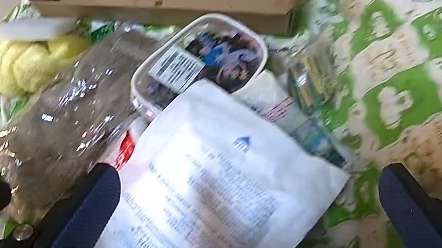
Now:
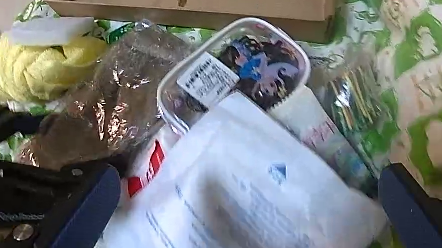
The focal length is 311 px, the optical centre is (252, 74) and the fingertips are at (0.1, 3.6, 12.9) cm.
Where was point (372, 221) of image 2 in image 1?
[334, 180]
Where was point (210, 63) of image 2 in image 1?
[178, 54]
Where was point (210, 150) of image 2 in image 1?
[181, 128]
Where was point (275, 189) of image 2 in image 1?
[241, 157]
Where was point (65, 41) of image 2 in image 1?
[52, 36]
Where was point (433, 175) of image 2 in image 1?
[385, 132]
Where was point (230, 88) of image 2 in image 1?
[196, 75]
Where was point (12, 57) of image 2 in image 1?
[1, 51]
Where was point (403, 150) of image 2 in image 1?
[358, 117]
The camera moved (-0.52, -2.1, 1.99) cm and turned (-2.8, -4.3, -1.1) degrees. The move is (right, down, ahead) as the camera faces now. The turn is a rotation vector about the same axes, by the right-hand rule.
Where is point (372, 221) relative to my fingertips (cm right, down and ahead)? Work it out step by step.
Same point in image 1: (334, 180)
Lens distortion: too large to triangulate
Depth by eye: about 12.8 cm
Right of the camera: about 5.7 cm
Down from the camera: about 7.0 cm
From the fingertips = (right, down, depth) - fingertips = (5.7, 7.0, 12.8) - (0.1, 3.6, 12.9) = (5.6, 3.4, -0.1) cm
Is that point where the fingertips would close? no
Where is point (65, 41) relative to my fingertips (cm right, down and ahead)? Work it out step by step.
Same point in image 1: (52, 36)
Lens distortion: too large to triangulate
Depth by eye: about 23.4 cm
Right of the camera: about -16.2 cm
Down from the camera: about -2.9 cm
From the fingertips = (right, down, depth) - fingertips = (-16.2, -2.9, 23.4) - (0.1, 3.6, 12.9) = (-16.3, -6.5, 10.5) cm
Is that point where the fingertips would close? no
